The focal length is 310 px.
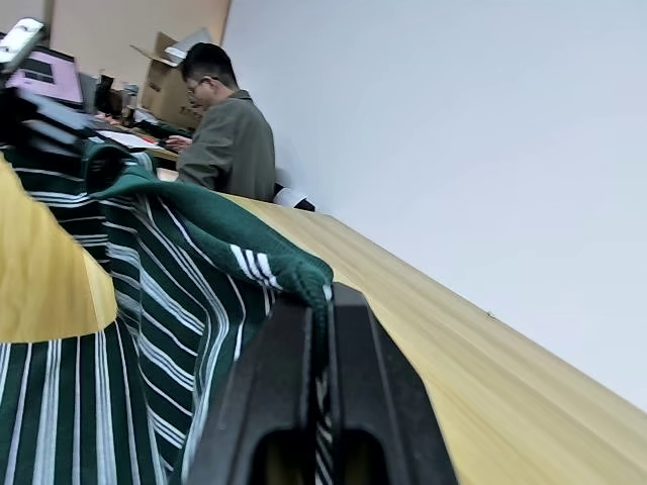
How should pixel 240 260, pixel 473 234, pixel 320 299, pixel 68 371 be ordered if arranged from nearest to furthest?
pixel 320 299, pixel 240 260, pixel 68 371, pixel 473 234

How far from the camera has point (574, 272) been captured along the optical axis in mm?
601

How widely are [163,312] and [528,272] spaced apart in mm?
721

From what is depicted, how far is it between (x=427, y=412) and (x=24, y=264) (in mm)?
479

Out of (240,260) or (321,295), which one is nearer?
(321,295)

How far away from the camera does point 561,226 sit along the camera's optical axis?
24.29 inches

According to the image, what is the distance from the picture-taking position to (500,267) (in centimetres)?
70.1

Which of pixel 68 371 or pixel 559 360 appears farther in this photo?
pixel 559 360

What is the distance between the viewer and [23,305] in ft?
1.005

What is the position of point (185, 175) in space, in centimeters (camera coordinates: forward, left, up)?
(96.3, 43.4, 26.8)

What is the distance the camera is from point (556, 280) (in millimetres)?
624

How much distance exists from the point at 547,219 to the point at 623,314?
0.710 ft

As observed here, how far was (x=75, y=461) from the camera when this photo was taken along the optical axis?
0.209 m

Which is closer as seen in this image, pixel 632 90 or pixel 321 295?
pixel 321 295

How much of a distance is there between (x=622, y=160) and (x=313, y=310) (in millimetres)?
742

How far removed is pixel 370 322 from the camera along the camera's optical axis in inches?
2.72

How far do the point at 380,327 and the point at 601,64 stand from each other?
0.803m

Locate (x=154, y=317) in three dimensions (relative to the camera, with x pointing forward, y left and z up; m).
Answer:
(0.177, 0.098, -0.033)

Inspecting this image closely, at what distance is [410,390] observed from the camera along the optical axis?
0.061m

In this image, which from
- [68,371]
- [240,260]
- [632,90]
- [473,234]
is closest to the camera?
[240,260]

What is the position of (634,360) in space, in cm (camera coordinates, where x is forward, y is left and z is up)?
(53.4, -55.0, -17.6)

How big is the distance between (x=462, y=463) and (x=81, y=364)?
0.378m

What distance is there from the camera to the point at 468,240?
75.5cm
